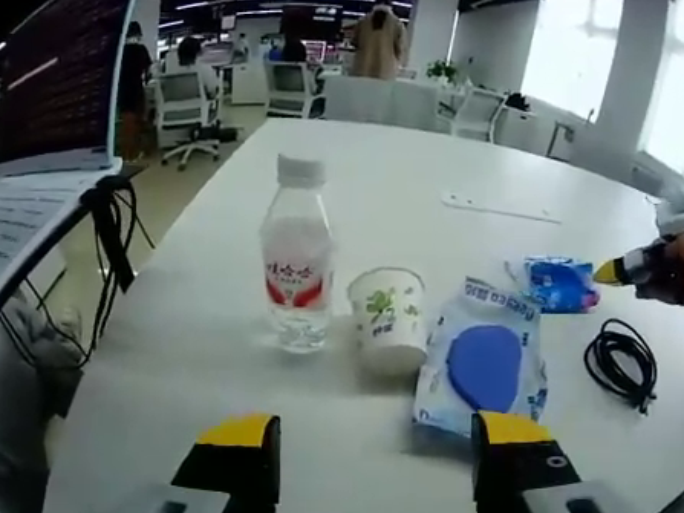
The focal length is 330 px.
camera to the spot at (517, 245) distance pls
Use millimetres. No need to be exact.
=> 473
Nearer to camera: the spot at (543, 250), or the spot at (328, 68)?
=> spot at (543, 250)
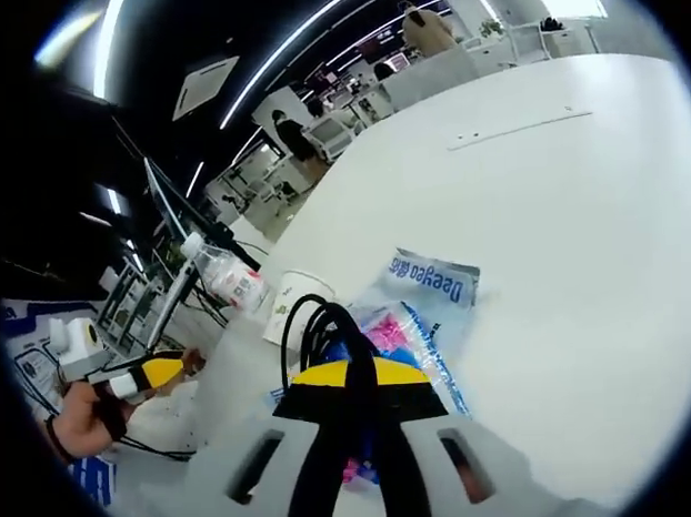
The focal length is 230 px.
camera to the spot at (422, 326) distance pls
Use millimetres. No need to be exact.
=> 166
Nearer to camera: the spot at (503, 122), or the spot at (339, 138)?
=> spot at (503, 122)
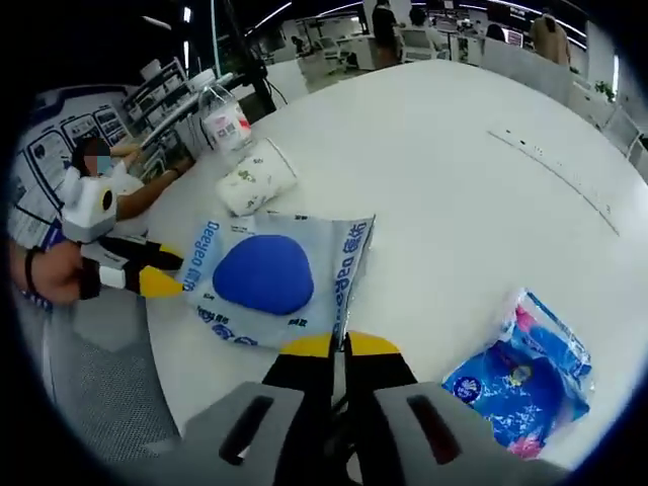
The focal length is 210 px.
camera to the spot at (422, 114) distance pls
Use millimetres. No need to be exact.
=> 297
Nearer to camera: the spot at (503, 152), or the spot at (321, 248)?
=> spot at (321, 248)
